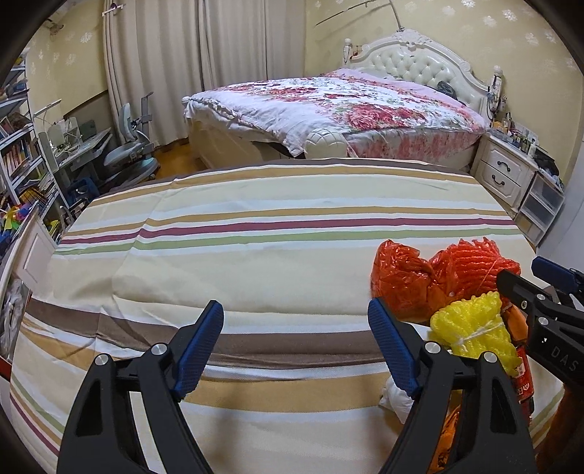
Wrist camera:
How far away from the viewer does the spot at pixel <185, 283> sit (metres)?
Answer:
roughly 0.181 m
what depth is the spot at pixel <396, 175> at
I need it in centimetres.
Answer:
roughly 29.8 cm
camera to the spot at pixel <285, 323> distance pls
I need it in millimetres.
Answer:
roughly 157 mm
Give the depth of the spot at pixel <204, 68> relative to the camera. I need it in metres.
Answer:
roughly 1.722 m
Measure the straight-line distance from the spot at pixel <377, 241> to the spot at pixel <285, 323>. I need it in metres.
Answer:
roughly 0.119 m
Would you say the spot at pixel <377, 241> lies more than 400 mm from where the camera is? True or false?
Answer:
false
